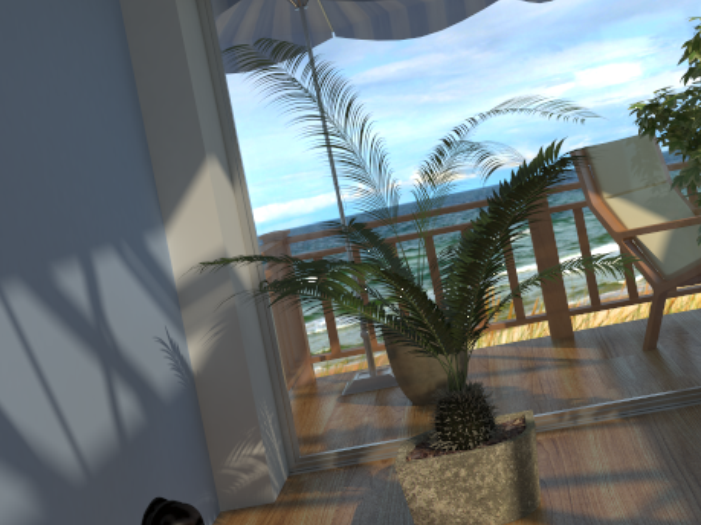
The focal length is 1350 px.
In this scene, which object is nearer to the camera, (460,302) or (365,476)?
(460,302)

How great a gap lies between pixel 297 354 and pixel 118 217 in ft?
4.08

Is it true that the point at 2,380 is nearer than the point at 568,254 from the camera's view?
Yes

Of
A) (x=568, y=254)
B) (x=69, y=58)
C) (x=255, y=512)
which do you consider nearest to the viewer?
(x=69, y=58)

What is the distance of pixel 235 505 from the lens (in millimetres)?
4954

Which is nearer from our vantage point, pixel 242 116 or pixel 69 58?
pixel 69 58

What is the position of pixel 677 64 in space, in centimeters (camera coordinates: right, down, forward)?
(123, -75, 506)

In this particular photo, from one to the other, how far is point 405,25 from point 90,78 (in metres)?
1.40

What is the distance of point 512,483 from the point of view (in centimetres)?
413

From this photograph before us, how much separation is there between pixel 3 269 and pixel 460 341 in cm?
162

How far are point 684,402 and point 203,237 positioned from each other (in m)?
1.92

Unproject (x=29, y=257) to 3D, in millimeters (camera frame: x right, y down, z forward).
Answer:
(-808, -15, 3427)

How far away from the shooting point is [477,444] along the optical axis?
4212 millimetres

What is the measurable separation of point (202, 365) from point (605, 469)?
146 cm

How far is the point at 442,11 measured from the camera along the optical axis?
512 centimetres

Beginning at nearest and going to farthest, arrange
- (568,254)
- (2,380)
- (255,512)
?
(2,380)
(255,512)
(568,254)

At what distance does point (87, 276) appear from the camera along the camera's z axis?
12.7 ft

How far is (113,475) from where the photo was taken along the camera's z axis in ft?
12.5

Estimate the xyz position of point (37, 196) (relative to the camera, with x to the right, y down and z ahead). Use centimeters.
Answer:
(-82, -18, 356)

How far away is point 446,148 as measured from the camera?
517 centimetres

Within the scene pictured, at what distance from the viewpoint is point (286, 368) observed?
17.4ft

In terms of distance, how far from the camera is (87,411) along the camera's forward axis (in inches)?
145

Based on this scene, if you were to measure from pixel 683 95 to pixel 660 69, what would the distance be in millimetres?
455
